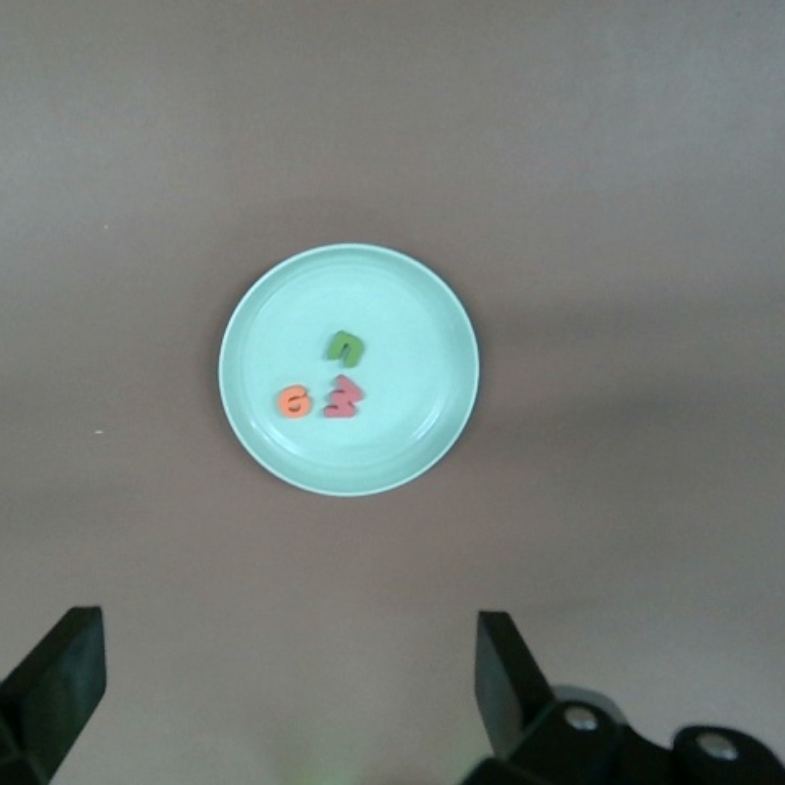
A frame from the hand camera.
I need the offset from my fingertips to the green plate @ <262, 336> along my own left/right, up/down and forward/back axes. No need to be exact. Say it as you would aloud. two inches to the left; three inches up; thirteen inches forward
